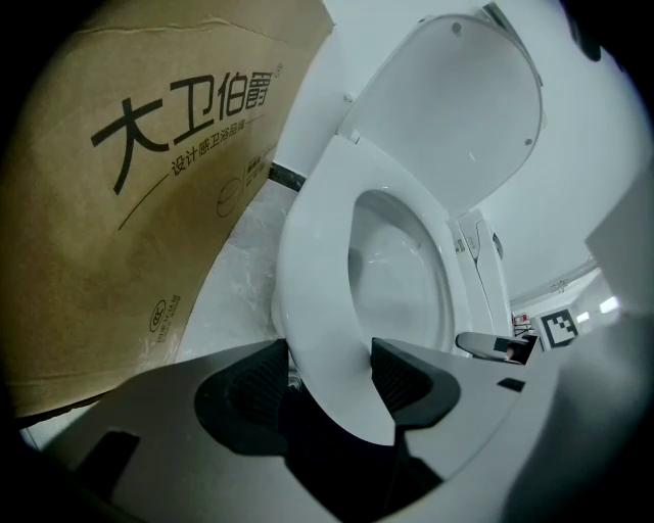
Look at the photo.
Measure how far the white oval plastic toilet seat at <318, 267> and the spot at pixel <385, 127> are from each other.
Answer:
Around 29.3 cm
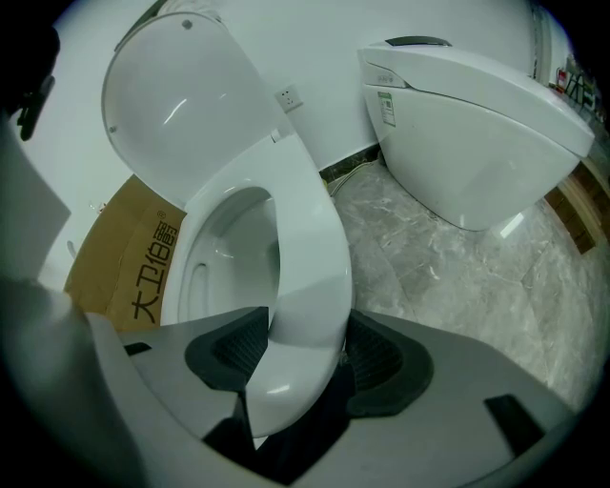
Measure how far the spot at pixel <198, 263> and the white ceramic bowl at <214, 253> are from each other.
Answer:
Around 5.4 cm
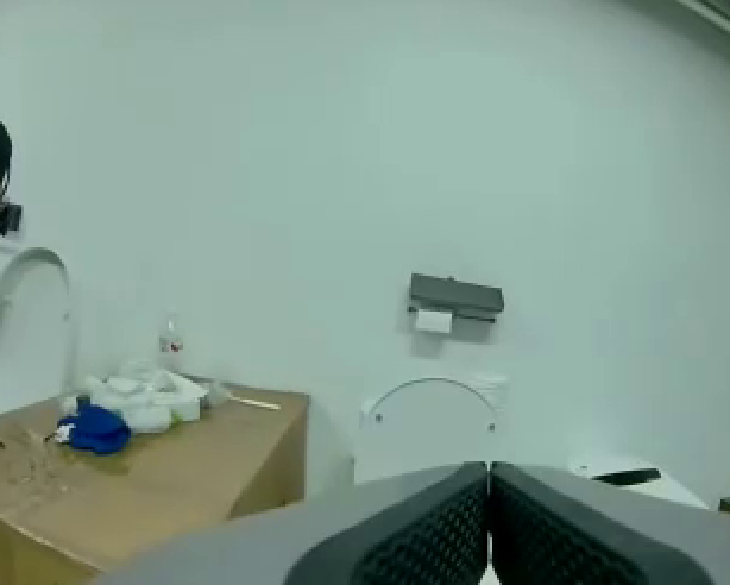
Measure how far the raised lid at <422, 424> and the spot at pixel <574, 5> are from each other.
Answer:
Around 169.0 cm
